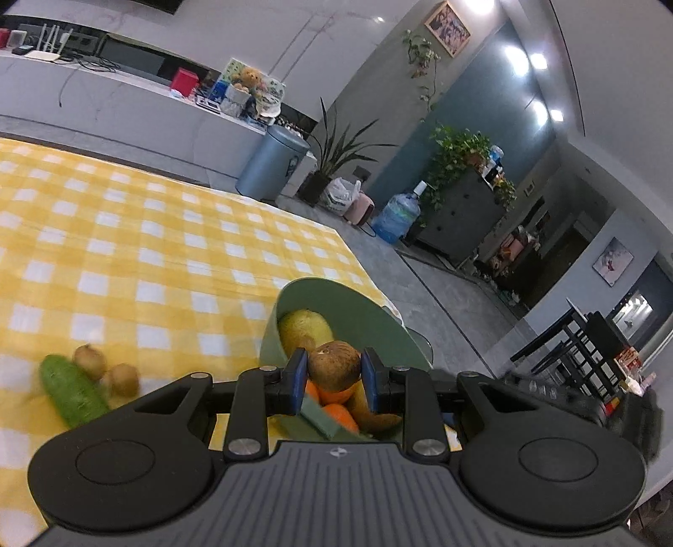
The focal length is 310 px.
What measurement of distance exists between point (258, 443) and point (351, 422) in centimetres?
21.3

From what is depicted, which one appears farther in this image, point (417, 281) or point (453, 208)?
point (453, 208)

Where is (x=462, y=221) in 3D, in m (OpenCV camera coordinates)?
(1.239, -0.591, 2.909)

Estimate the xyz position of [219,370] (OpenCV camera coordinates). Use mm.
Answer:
(-104, 79, 255)

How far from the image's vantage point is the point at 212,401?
0.290ft

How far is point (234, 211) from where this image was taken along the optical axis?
1.617ft

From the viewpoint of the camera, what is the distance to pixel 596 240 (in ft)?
10.319

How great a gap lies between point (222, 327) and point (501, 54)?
3051mm

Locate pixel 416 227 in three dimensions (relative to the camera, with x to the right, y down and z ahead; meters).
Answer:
(0.702, -0.479, 2.722)

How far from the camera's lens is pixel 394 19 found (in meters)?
1.483

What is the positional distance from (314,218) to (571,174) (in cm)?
420.0

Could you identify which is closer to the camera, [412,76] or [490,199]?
[412,76]

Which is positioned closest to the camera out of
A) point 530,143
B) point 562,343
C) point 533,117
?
point 562,343

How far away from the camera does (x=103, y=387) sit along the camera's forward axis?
170 mm

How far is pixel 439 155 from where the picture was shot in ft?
8.088

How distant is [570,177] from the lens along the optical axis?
365.0 centimetres

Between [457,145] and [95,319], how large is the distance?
2741 mm

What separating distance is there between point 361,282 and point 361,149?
187.9 cm

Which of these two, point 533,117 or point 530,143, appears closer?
point 533,117

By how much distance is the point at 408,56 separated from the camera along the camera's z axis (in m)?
1.738

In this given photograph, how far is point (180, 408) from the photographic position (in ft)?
0.236

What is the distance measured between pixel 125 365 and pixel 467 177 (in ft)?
9.336

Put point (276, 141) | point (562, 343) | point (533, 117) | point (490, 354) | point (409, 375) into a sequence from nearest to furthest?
1. point (409, 375)
2. point (276, 141)
3. point (490, 354)
4. point (562, 343)
5. point (533, 117)
